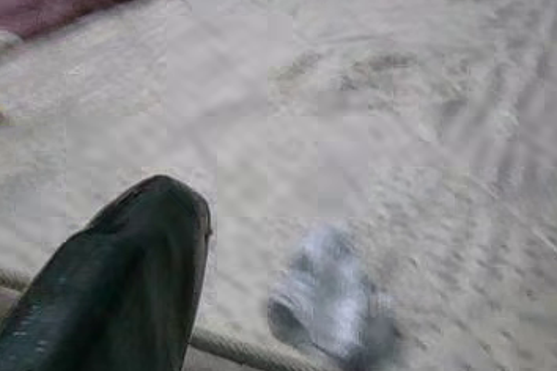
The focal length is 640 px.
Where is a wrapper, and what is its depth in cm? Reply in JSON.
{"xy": [331, 299], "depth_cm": 36.3}
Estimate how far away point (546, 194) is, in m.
0.50
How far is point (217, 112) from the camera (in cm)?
61.6
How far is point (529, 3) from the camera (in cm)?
93.1
